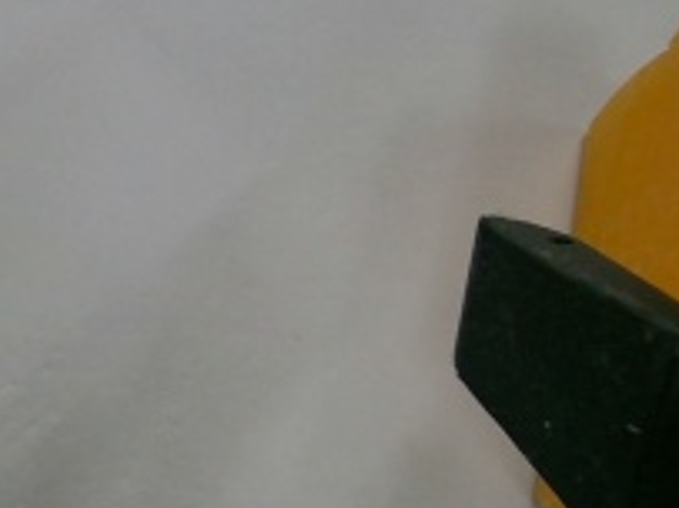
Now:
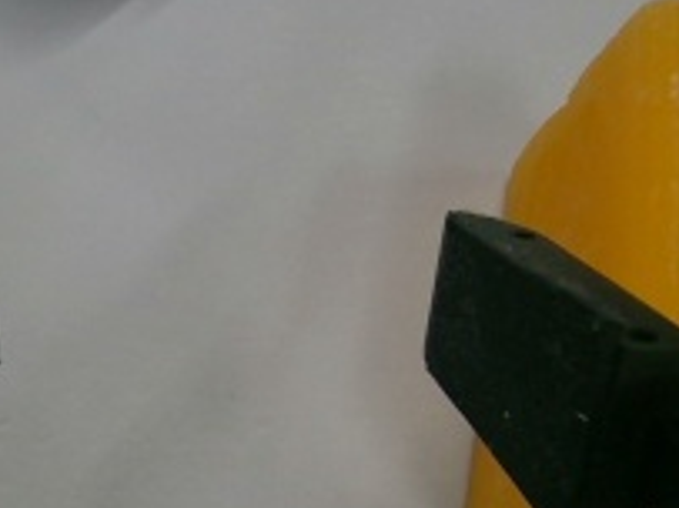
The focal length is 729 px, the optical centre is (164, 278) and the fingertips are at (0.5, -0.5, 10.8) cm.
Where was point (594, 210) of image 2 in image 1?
out of view
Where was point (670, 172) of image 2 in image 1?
out of view
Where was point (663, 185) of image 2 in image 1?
out of view
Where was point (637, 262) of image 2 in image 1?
out of view
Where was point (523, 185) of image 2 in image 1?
[610, 136]
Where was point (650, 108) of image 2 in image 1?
out of view
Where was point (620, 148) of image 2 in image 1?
out of view
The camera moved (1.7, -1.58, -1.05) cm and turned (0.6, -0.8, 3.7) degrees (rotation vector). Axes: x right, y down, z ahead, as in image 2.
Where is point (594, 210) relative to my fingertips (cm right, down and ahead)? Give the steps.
In image 1: out of view, so can't triangulate
Estimated depth: about 14.4 cm
Right of the camera = (x - centre x) * depth / focal length = (594 - 164) * 14.4 / 729 = 8.5 cm
Down from the camera = (y - centre y) * depth / focal length = (210 - 278) * 14.4 / 729 = -1.3 cm
From the fingertips = (right, down, depth) - fingertips = (8.5, -1.3, 14.4) - (0.5, -0.5, 10.8) = (8.0, -0.8, 3.6) cm
Is that point where the fingertips would close? no
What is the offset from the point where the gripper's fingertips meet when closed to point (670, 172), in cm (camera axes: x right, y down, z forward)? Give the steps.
In image 1: out of view, so can't triangulate
Estimated depth: about 12.9 cm
Right of the camera = (x - centre x) * depth / focal length = (670 - 164) * 12.9 / 729 = 9.0 cm
Down from the camera = (y - centre y) * depth / focal length = (172 - 278) * 12.9 / 729 = -1.9 cm
From the fingertips = (right, down, depth) - fingertips = (9.0, -1.9, 12.9) - (0.5, -0.5, 10.8) = (8.5, -1.4, 2.1) cm
Is that point where the fingertips would close? no
